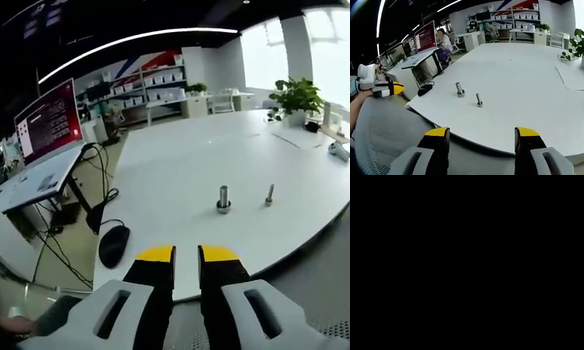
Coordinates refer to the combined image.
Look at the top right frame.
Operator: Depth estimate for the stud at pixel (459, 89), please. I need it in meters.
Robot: 0.41 metres
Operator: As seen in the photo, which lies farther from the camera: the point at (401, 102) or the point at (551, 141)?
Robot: the point at (401, 102)
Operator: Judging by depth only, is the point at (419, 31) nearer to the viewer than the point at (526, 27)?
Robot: yes
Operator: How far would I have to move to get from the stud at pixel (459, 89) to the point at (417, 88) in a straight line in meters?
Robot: 2.02 metres
